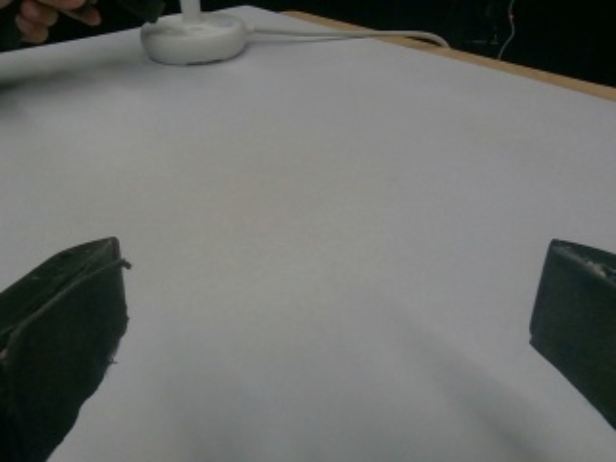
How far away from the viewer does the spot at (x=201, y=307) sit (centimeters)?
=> 18.9
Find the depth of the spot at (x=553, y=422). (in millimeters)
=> 153
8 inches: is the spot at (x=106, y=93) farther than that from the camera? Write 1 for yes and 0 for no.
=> 1
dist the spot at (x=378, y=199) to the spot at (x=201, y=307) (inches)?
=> 5.0
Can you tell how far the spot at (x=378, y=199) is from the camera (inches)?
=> 10.1
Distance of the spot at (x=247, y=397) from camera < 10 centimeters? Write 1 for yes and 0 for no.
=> 0
